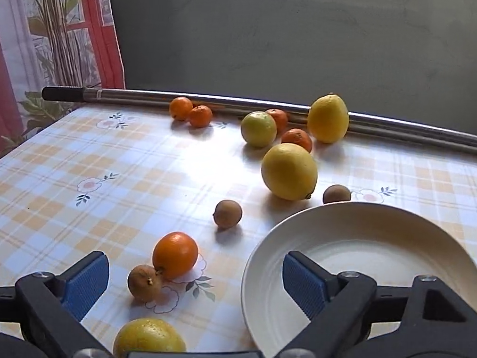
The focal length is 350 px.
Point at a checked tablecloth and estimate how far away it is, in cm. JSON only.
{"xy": [31, 189], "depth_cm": 41.7}
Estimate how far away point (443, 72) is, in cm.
112.2
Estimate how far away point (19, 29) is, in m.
0.790
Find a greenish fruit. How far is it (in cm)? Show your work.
Pixel: (258, 129)
Edge pixels: (259, 111), (259, 148)
Apparent size = 148 − 111 = 37 px
Actual size ≈ 4.8 cm
Distance = focal length × actual size / apparent size = 350 × 4.8 / 37 = 45.4 cm
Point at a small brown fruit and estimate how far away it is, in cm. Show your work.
Pixel: (144, 283)
Edge pixels: (134, 267), (155, 301)
Apparent size = √((155 − 134)² + (301 − 267)²) = 40 px
Actual size ≈ 3.1 cm
Distance = focal length × actual size / apparent size = 350 × 3.1 / 40 = 27.1 cm
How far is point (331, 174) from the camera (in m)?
0.389
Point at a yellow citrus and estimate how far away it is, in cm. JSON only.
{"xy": [149, 334], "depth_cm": 19.3}
